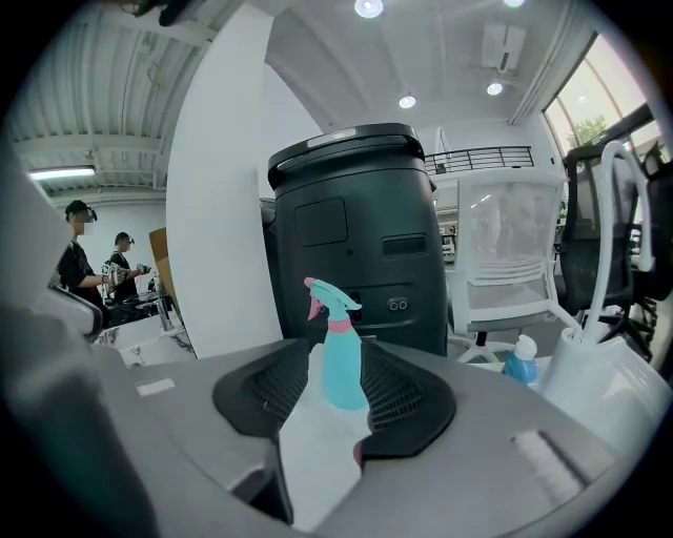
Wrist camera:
Report the depth value at the black bin near (351, 232). No need to be exact.
Answer: The range from the camera to the black bin near (351, 232) is 417 mm.
How far is point (352, 121) from me, looking through this camera? No need to be exact.
Answer: In camera coordinates, point (352, 121) has a depth of 4132 mm.
If I'm looking through this camera, how far away is point (236, 157)? No need to be exact.
Answer: Along the camera's viewing axis, point (236, 157) is 359 mm out.
